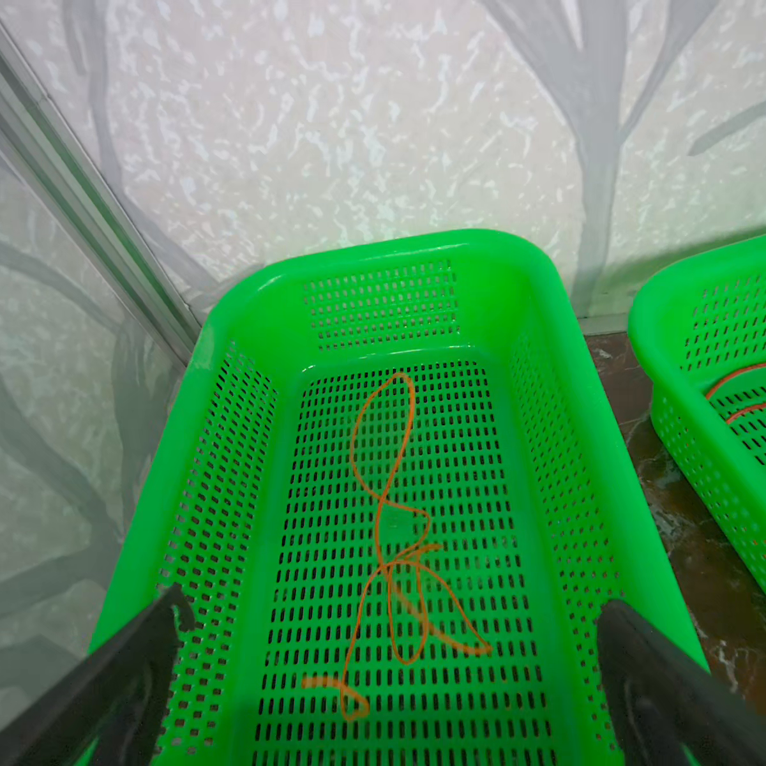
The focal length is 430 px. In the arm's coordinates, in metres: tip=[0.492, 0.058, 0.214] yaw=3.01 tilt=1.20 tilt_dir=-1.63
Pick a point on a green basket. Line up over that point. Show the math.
Green basket: at (449, 307)
Spot straight below the gripper: (445, 726)
Error right in the image ≈ 0.036 m
Error up in the image ≈ 0.270 m
Image right, in the arm's axes = (cos(yaw), sin(yaw)) = (cos(3.01), sin(3.01)) = (-0.991, 0.131)
Image up, in the arm's axes = (-sin(yaw), cos(yaw)) = (-0.131, -0.991)
Move = error right × image right + error up × image up = 0.036 × (-0.991, 0.131) + 0.270 × (-0.131, -0.991) = (-0.071, -0.263) m
Goal = tip + move = (0.492, 0.058) + (-0.071, -0.263) = (0.421, -0.205) m
Length of the move = √((-0.071)² + (-0.263)²) = 0.272 m
Lined up before moving (within 0.02 m)? 0.272 ≥ 0.02, so no
